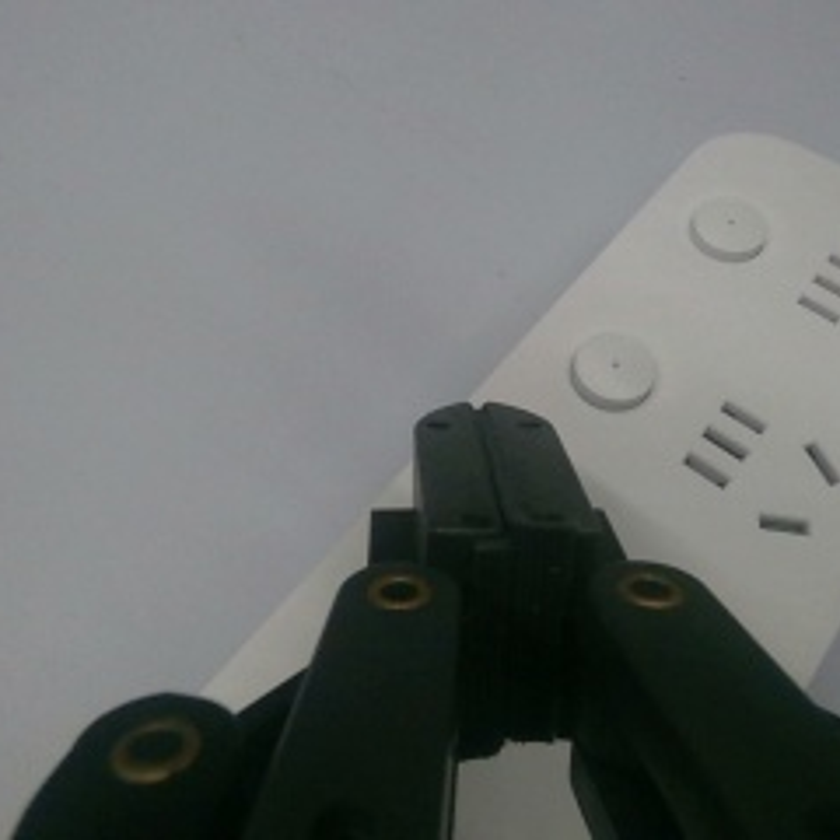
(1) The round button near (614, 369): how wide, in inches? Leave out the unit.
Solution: 0.6
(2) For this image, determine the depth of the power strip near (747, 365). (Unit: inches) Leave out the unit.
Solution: 5.3
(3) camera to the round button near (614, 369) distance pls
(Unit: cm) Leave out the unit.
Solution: 13.2
